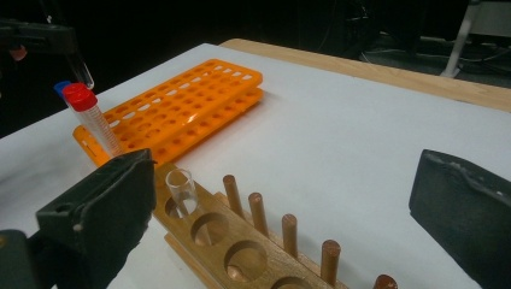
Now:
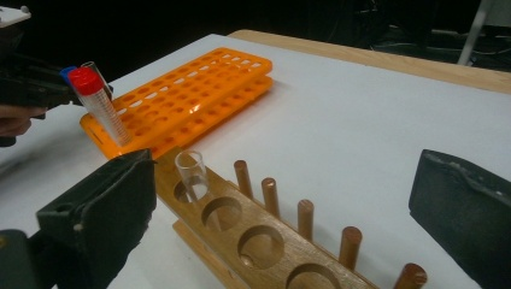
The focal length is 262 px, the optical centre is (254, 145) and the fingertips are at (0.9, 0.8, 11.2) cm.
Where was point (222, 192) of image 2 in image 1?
[211, 207]
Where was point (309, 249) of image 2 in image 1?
[290, 263]
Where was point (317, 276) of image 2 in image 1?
[299, 287]
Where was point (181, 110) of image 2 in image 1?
[174, 121]
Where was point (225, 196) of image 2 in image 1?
[214, 212]
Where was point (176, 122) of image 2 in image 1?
[169, 133]
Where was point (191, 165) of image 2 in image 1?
[181, 183]
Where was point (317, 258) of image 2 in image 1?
[297, 271]
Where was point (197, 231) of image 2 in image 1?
[186, 246]
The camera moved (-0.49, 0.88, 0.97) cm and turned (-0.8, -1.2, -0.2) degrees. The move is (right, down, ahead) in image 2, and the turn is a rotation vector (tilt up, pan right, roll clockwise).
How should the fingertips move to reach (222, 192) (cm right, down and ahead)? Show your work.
Same point in image 1: (211, 207)
Lens distortion: small
Corrected for the turn = (211, 207) rotated by (0.8, 1.2, 0.2) degrees = (217, 203)
Parallax in y = 203 - 192 = 11 px
Pixels from centre = 203 - 145 = 58 px
Depth = (focal length * move down - pixels from centre * move ahead) / parallax = (262 * 0.88 - 58 * 0.97) / 11 = (230.56 - 56.26) / 11 = 174.3 / 11 = 15.8 cm
Right of the camera = (x - centre x) * depth / focal length = (222 - 254) * 15.8 / 262 = -1.9 cm
Down from the camera = (y - centre y) * depth / focal length = (192 - 145) * 15.8 / 262 = 2.8 cm
From the fingertips = (right, down, depth) - fingertips = (-1.9, 2.8, 15.8) - (0.9, 0.8, 11.2) = (-2.8, 2.0, 4.6) cm
Would the fingertips close on that exact spot? no
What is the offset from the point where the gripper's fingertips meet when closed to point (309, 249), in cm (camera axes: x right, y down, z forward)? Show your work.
Same point in image 1: (290, 263)
Lens distortion: small
Corrected for the turn = (290, 263) rotated by (0.8, 1.2, 0.2) degrees = (295, 259)
Parallax in x = 295 - 309 = -14 px
Pixels from centre = 295 - 254 = 41 px
Depth = (focal length * move right - pixels from centre * move ahead) / parallax = (262 * (-0.49) - 41 * 0.97) / (-14) = (-128.38 - 39.77) / (-14) = -168.15 / (-14) = 12.0 cm
Right of the camera = (x - centre x) * depth / focal length = (309 - 254) * 12.0 / 262 = 2.5 cm
Down from the camera = (y - centre y) * depth / focal length = (249 - 145) * 12.0 / 262 = 4.8 cm
From the fingertips = (right, down, depth) - fingertips = (2.5, 4.8, 12.0) - (0.9, 0.8, 11.2) = (1.6, 4.0, 0.8) cm
Would the fingertips close on that exact spot? no
